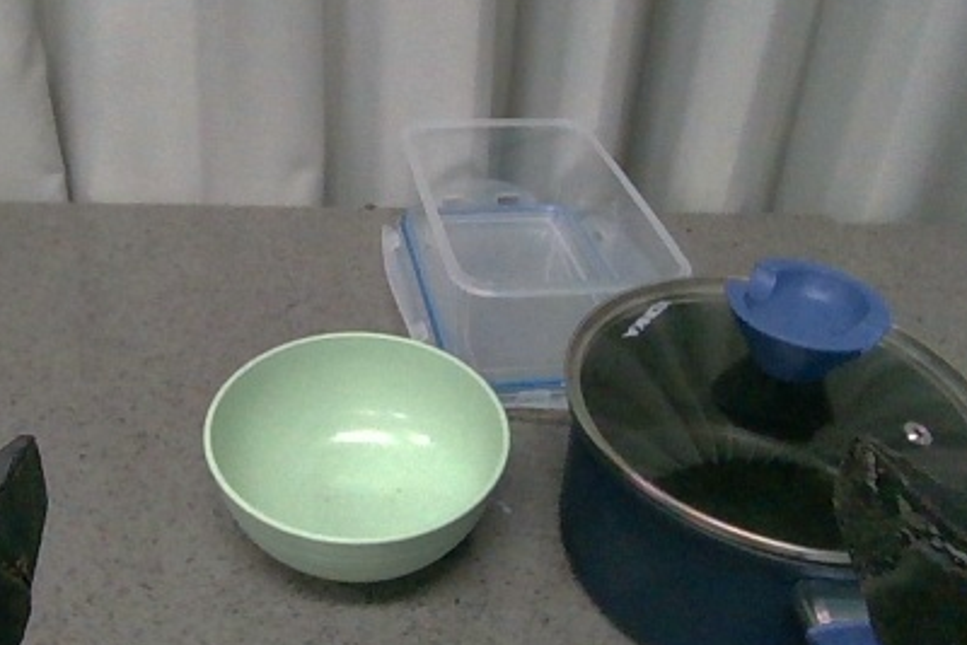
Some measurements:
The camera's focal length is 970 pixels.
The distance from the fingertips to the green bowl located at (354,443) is 0.385 m.
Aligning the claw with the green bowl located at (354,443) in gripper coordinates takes 0.003 m to the left and 0.255 m down.
